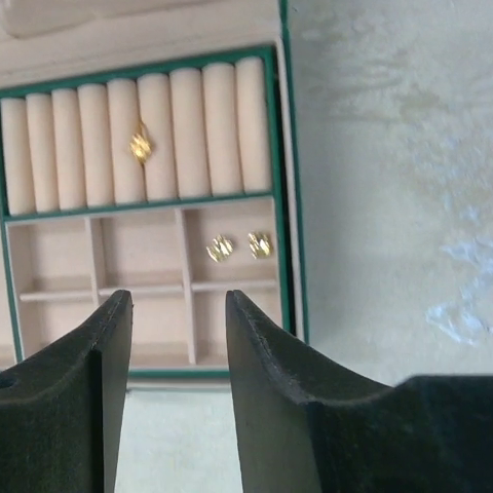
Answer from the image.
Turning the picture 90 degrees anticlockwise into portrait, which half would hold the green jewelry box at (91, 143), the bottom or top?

bottom

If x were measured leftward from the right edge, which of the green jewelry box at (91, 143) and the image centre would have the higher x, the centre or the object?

the object

